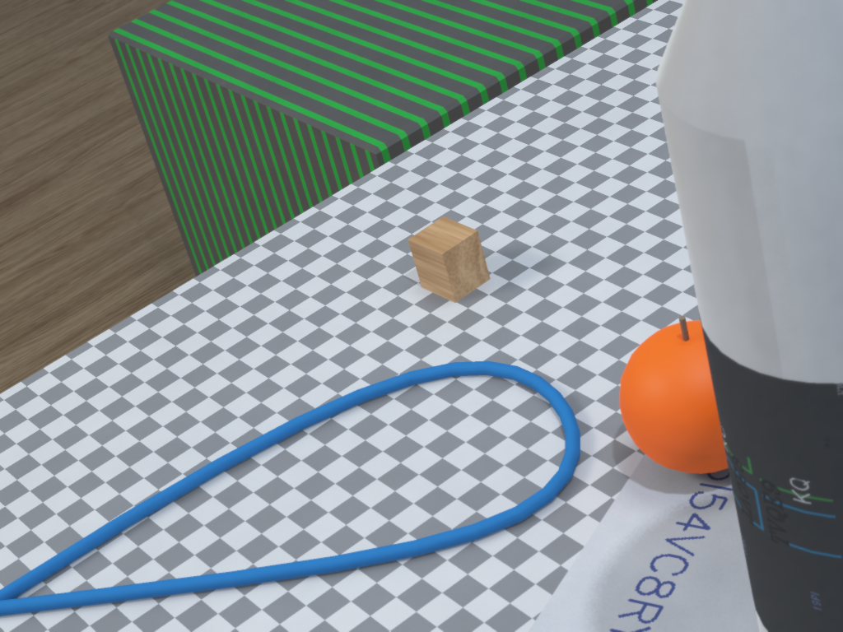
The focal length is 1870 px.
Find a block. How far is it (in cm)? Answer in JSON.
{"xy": [449, 259], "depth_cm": 86.2}
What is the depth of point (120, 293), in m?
2.43
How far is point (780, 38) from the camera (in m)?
0.47
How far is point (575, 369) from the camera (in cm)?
80.8
